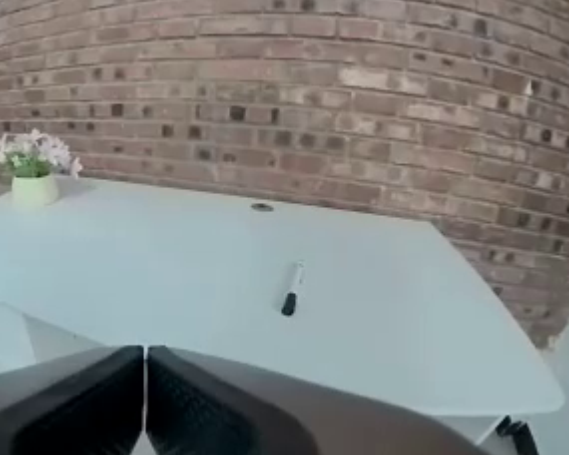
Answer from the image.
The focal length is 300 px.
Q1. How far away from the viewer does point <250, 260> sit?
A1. 58.6 centimeters

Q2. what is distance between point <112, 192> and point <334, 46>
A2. 73.8 centimeters

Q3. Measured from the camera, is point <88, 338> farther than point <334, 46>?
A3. no

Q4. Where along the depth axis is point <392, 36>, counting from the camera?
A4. 73.8 centimeters

